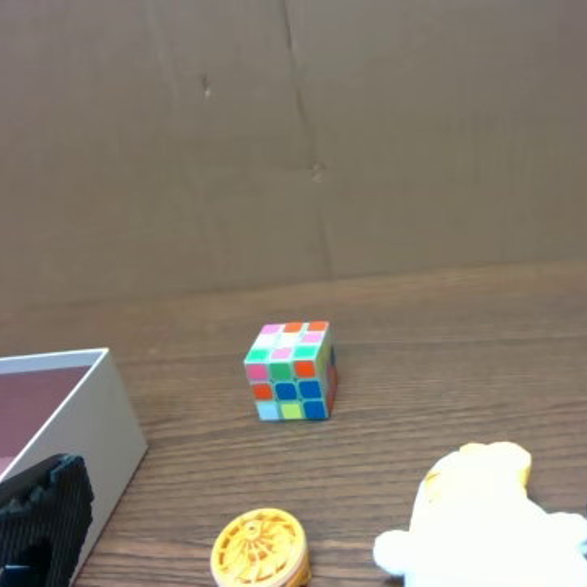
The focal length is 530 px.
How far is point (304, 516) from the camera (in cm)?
32.5
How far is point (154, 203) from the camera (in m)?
0.620
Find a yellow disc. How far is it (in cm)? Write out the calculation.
Location: (260, 553)
Opposite edges: (214, 547), (307, 547)
Apparent size = 307 − 214 = 93 px
Actual size ≈ 5.1 cm
Depth = focal length × actual size ÷ apparent size = 530 × 5.1 ÷ 93 = 29.1 cm
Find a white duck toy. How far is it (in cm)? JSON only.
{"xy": [485, 540], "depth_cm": 21.1}
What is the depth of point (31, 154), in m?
0.612
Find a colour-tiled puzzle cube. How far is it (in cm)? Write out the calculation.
Location: (289, 364)
Opposite edges: (288, 323), (293, 417)
Apparent size = √((293 − 288)² + (417 − 323)²) = 94 px
Actual size ≈ 7.4 cm
Depth = focal length × actual size ÷ apparent size = 530 × 7.4 ÷ 94 = 41.7 cm
